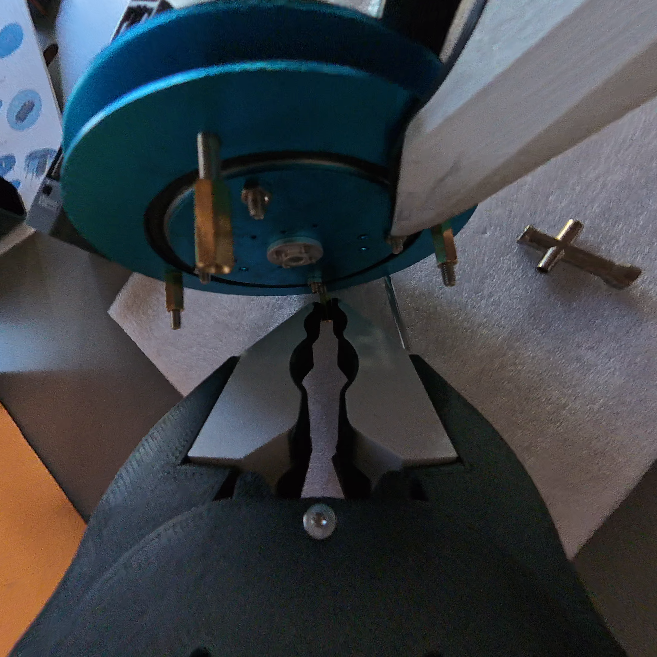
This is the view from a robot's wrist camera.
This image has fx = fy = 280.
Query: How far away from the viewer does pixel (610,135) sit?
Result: It's about 5.1 in away.
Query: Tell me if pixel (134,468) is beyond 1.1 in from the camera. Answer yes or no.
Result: yes
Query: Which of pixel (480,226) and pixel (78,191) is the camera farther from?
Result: Pixel (480,226) sits farther back.
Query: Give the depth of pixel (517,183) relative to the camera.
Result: It's about 5.5 in away.
